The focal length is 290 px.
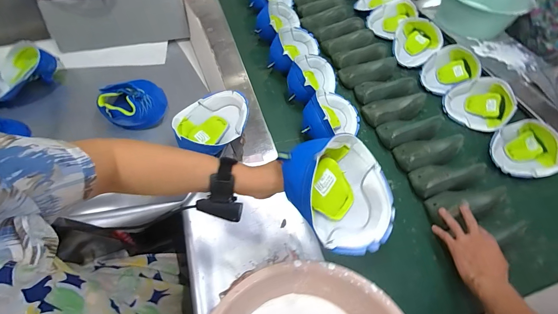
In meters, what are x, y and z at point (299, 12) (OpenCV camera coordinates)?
(0.078, -0.556, 1.114)

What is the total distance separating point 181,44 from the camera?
92.8 centimetres

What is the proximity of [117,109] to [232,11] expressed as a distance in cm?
68.4

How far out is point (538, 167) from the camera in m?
0.750

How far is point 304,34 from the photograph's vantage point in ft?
3.087

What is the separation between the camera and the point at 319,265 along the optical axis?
43.9 centimetres

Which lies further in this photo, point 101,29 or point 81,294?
point 101,29

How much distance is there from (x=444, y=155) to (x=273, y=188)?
1.741ft

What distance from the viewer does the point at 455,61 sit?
92.9 cm

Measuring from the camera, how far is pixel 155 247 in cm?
60.5

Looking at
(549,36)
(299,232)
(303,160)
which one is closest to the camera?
(303,160)

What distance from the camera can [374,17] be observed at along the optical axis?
43.64 inches

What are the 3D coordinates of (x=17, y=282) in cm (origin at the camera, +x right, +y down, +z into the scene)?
(-19.3, 9.3, 21.4)

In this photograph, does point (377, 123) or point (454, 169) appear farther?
point (377, 123)

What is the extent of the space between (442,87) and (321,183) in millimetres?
732

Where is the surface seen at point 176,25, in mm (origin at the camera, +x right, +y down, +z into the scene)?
(-315, -402, 886)

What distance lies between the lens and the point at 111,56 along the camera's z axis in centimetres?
86.3

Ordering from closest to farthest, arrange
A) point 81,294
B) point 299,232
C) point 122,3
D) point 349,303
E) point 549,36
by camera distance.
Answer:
1. point 81,294
2. point 349,303
3. point 299,232
4. point 122,3
5. point 549,36

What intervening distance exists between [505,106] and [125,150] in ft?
3.219

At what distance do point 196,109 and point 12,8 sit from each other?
66.1 centimetres

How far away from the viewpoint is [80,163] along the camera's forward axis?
1.037ft

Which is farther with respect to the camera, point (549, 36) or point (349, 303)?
point (549, 36)

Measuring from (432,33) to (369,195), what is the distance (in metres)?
0.846
